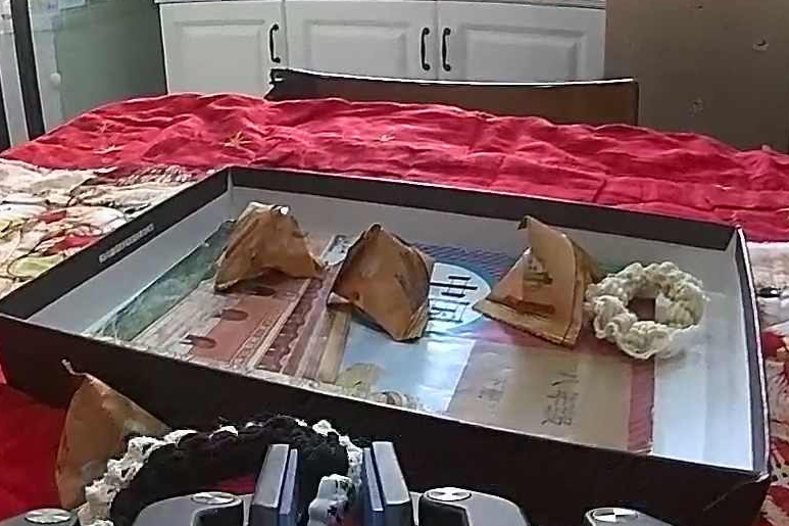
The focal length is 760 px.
Operator: From the camera, which is not to the right of the other, the brown packet at column 384, row 277 or the cream scrunchie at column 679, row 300?
Robot: the brown packet
Operator: Looking from the camera, on which side of the brown packet at column 384, row 277 would you find the cream scrunchie, right or left?
Robot: right
